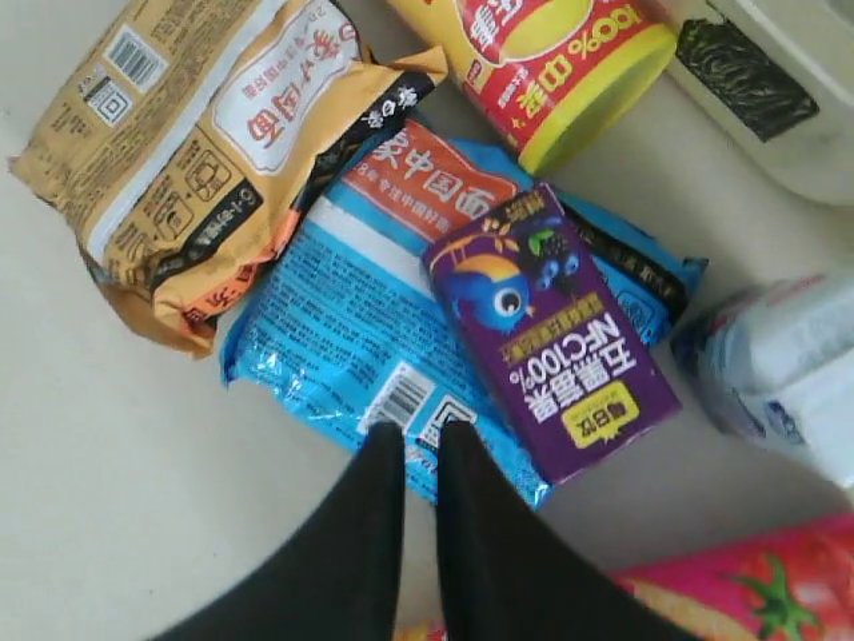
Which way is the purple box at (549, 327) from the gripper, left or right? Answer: That's right.
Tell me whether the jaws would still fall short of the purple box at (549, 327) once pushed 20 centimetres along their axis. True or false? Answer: false
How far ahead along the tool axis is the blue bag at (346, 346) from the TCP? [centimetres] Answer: 12.5 centimetres more.
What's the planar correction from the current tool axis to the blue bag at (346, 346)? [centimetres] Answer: It's 2.8 centimetres left and 3.4 centimetres down in the gripper's frame.
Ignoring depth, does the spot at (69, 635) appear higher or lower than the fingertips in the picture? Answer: In the picture, the spot at (69, 635) appears lower than the fingertips.
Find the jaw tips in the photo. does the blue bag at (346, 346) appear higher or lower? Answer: In the photo, the blue bag at (346, 346) appears higher than the jaw tips.
